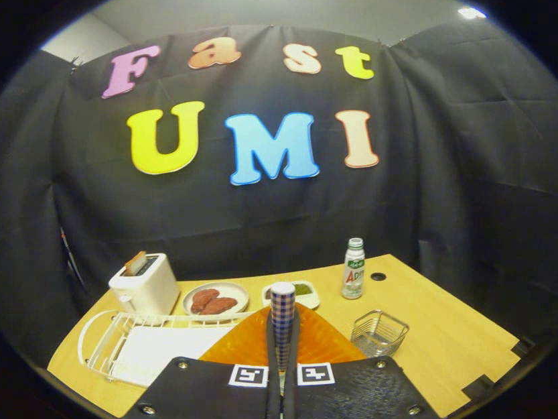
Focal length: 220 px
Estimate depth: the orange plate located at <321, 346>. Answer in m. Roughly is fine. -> About 0.08 m
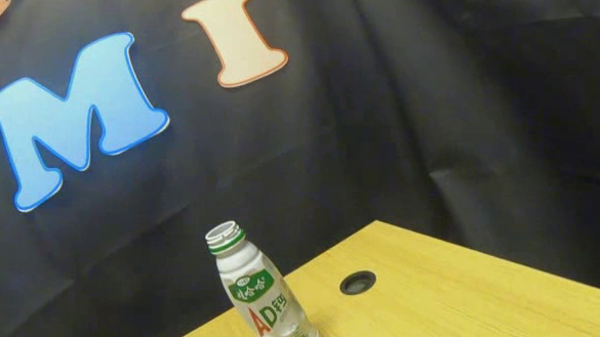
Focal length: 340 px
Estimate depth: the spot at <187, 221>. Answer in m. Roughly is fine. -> About 0.63 m
